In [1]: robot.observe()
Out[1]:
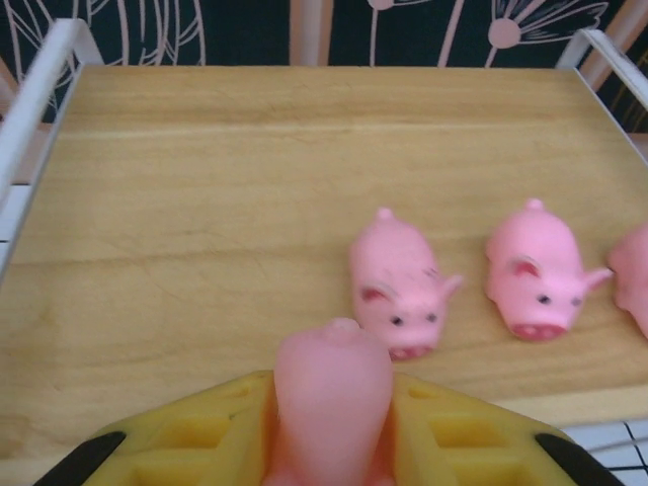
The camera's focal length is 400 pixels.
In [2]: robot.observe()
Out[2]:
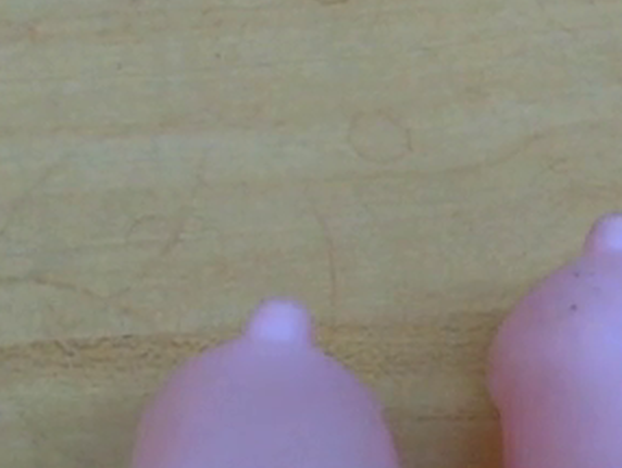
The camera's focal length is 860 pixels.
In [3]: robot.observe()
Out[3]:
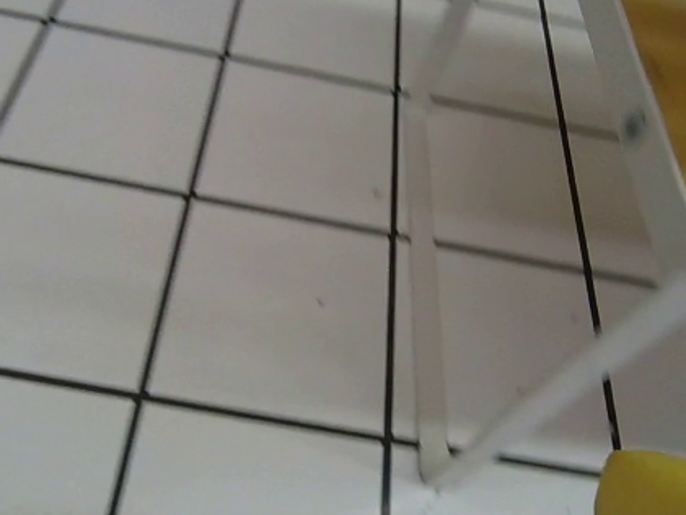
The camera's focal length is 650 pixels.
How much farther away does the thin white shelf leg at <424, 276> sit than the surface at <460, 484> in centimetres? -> ~4.7 cm
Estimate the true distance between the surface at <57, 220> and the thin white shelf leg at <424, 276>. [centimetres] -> ~17.0 cm
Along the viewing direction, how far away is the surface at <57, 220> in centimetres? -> ~27.6 cm
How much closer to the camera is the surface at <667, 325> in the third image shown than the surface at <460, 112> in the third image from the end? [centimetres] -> 7.1 cm
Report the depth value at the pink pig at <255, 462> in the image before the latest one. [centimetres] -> ~7.8 cm
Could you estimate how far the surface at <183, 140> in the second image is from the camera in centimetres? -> ~12.9 cm
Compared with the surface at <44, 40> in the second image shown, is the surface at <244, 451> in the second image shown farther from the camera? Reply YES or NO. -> NO
